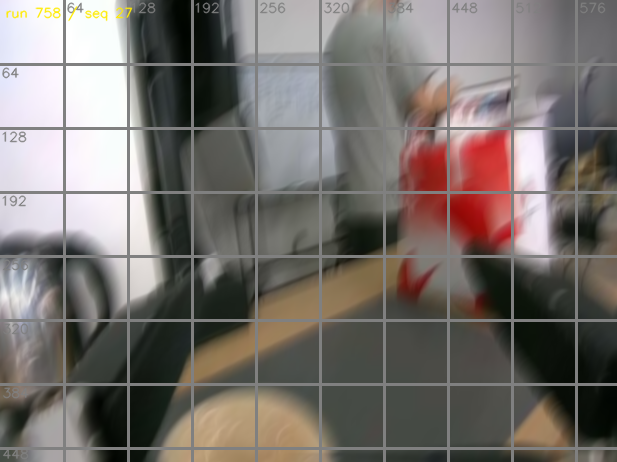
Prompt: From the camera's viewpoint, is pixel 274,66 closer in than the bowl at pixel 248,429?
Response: No.

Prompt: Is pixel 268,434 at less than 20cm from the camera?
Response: No.

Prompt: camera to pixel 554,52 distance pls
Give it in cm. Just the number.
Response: 466

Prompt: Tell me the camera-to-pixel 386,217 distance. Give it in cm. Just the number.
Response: 125

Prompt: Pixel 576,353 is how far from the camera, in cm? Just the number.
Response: 8

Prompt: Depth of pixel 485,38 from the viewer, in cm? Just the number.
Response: 397

